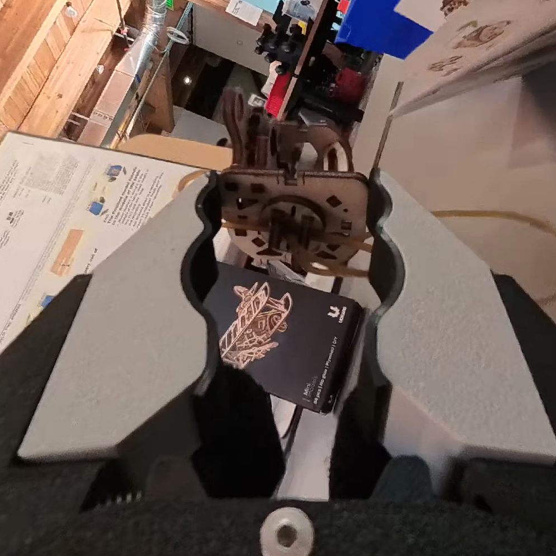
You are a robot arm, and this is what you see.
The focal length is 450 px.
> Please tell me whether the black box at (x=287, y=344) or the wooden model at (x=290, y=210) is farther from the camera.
The black box
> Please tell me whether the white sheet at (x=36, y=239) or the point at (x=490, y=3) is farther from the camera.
The white sheet at (x=36, y=239)
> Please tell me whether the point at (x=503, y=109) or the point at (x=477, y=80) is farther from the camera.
The point at (x=503, y=109)
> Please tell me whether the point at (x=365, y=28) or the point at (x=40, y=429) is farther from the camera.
The point at (x=365, y=28)
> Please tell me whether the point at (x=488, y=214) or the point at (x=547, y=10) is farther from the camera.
The point at (x=488, y=214)
